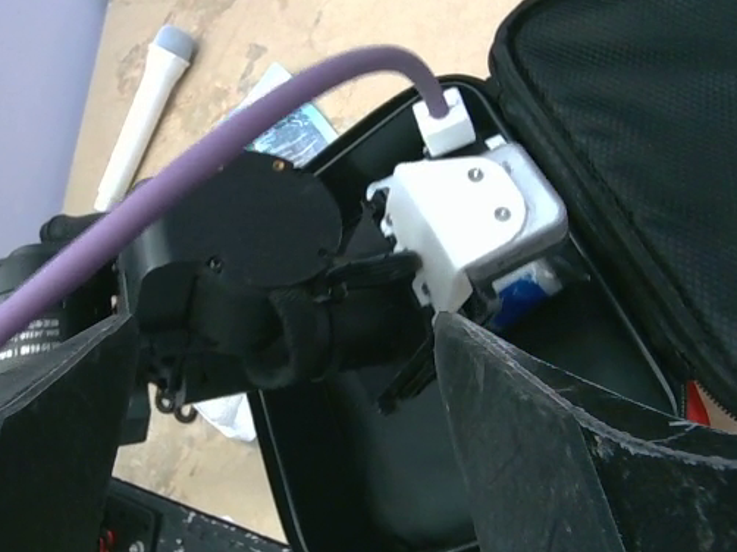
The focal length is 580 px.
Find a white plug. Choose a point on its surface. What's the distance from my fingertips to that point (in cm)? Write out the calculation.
Where the fingertips would meet: pixel (282, 328), depth ≈ 14.9 cm
White plug: pixel (449, 132), depth ≈ 21.9 cm
Forward = object depth − fingertip depth = 21.9 − 14.9 = 7.0 cm
Right of the fingertips ≈ 6.3 cm
Down from the fingertips ≈ -6.6 cm
Straight-line distance = √(forward² + right² + down²) = √(7.0² + 6.3² + (-6.6)²) = 11.5 cm
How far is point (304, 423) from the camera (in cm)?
40.3
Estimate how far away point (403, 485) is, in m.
0.384
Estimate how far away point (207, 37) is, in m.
0.674
